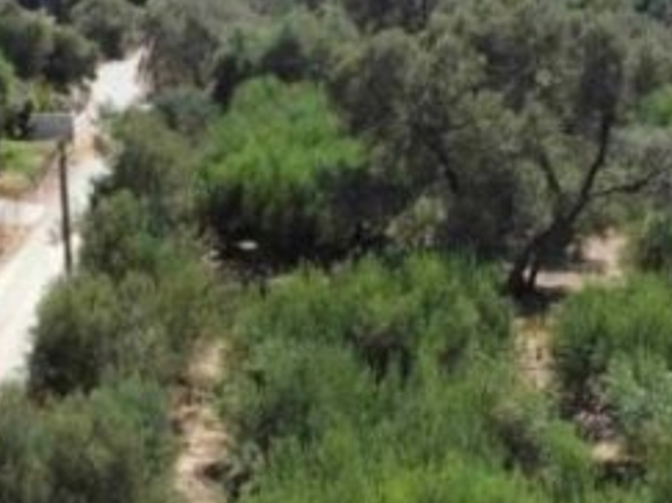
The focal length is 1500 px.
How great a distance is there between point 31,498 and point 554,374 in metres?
13.5

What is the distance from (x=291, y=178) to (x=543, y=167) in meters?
8.18

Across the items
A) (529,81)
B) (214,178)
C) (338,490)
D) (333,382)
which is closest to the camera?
(338,490)

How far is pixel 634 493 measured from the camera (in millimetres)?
16171

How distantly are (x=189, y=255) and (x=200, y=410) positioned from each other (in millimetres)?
3991

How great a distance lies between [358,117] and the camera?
35.3 metres

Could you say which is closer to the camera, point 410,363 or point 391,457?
point 391,457

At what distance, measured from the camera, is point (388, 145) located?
114 feet

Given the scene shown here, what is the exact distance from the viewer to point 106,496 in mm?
15494

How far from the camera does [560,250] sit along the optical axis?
36.9 metres

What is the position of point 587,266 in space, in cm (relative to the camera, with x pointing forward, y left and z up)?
(4076, -682, -44)

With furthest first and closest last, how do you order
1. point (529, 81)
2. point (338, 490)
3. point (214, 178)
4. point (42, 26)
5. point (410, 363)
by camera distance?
point (42, 26) → point (214, 178) → point (529, 81) → point (410, 363) → point (338, 490)

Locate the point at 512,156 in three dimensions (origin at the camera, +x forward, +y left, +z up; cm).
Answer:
(3312, -388, 207)

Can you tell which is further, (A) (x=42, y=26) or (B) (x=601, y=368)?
(A) (x=42, y=26)

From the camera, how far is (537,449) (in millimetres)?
19719

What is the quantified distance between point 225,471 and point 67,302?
12.4 feet

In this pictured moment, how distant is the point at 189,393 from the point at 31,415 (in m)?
12.3

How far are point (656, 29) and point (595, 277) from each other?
690 cm

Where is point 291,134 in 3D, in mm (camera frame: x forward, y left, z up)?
(43282, 1281, 3348)

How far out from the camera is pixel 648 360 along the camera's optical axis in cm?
2399

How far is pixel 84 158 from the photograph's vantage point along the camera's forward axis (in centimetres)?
5799

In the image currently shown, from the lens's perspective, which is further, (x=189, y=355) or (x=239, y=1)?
(x=239, y=1)

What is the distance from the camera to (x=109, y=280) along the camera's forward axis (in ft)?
87.2
